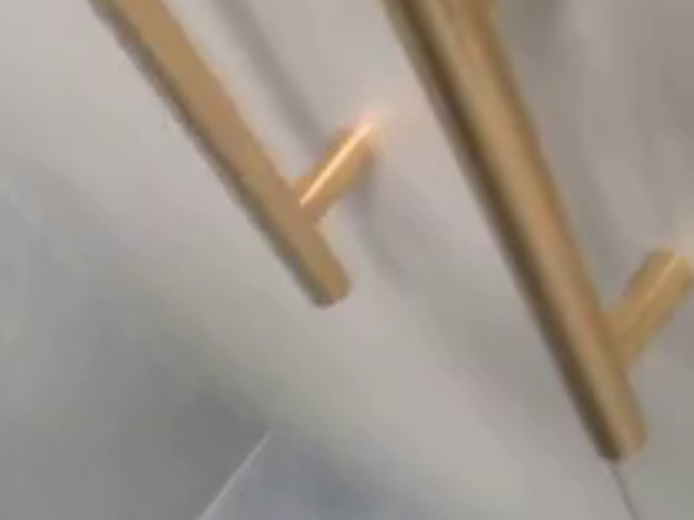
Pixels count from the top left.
the spot at 151,491 depth value (millimeters): 843
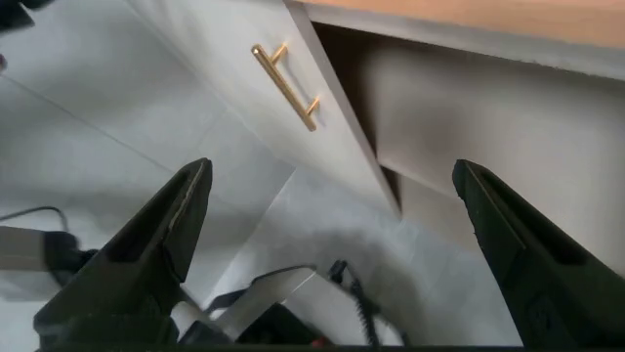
the spot at 505,98 depth value (millimeters): 488
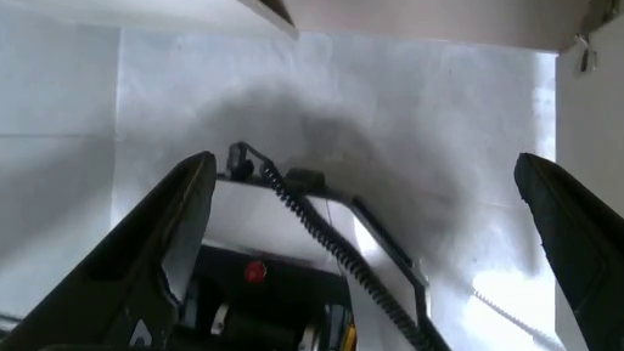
the spot at 180,131 depth value (millimeters): 832
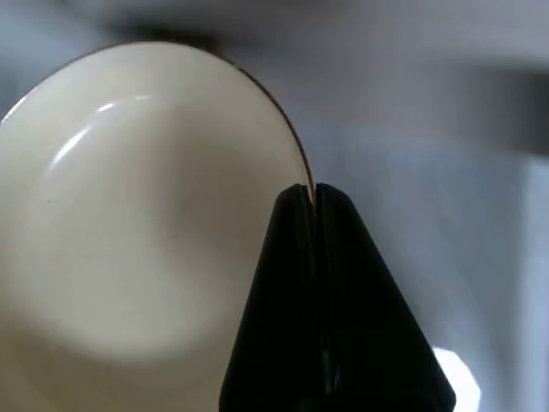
the spot at 456,159 depth value (millimeters): 543
